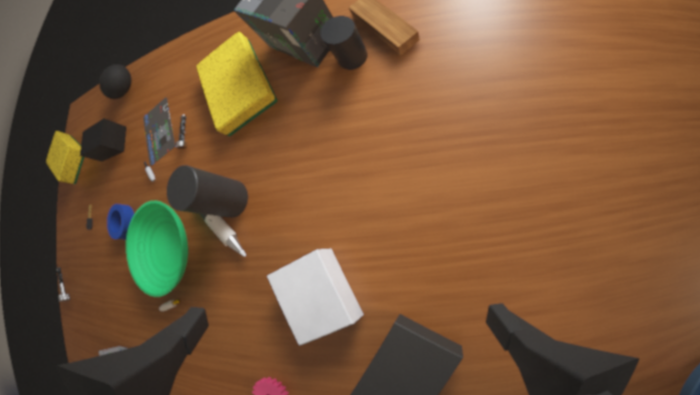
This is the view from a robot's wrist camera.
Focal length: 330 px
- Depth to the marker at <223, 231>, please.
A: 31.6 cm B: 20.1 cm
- A
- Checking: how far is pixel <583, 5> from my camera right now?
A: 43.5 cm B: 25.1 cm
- B
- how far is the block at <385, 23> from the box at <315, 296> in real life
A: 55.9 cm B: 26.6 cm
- B
